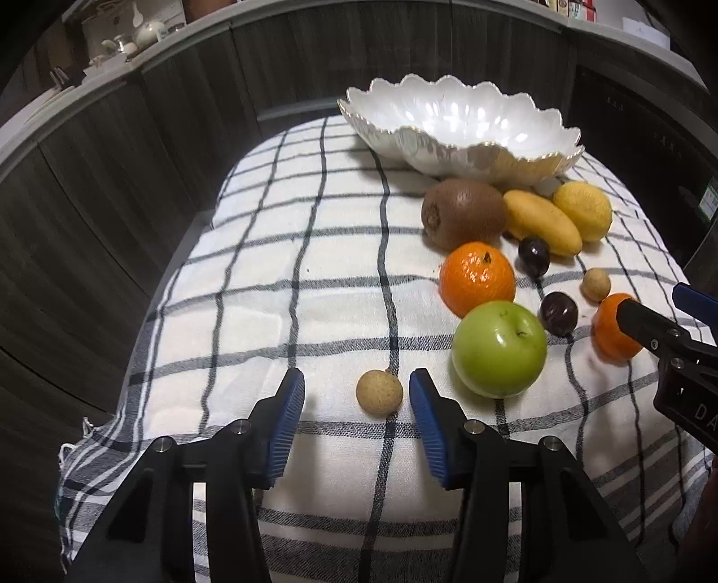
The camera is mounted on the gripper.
In this image, which is closer: the cloth located at (x=292, y=268) or the green apple located at (x=500, y=348)? -> the green apple
Between the surface at (x=326, y=131) and the small tan longan located at (x=379, y=394), which is at greater depth? -> the surface at (x=326, y=131)
Camera-to-surface at (x=172, y=178) range? -> about 78.6 centimetres
Looking at this photo, what's the depth of the surface at (x=519, y=250)? -> about 17.0 centimetres
How far is the small tan longan located at (x=379, y=394) located from the green apple located at (x=500, y=348)? -> about 5.8 centimetres
The surface at (x=308, y=195) is how far from the camera? -> about 25.2 centimetres
Where along the depth axis is the surface at (x=160, y=433), counting from the camera? -> about 13.0 centimetres
